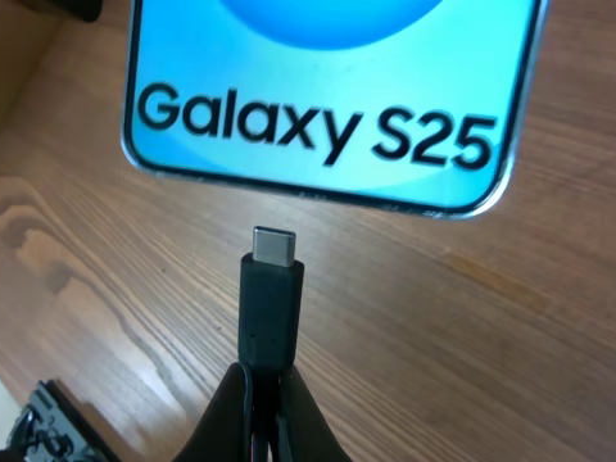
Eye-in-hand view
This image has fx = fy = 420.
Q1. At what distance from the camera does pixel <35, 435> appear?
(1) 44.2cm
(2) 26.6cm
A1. 1

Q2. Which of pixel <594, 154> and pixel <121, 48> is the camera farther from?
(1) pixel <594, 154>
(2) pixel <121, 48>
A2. 2

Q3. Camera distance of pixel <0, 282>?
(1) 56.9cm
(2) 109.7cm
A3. 1

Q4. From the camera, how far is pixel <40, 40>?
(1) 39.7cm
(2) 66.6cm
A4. 2

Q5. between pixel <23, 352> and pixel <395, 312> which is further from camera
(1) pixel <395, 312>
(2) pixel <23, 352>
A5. 2

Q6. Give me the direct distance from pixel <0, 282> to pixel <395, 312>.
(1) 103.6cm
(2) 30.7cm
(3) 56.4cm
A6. 3

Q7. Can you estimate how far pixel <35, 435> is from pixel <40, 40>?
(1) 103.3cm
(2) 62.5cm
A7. 2

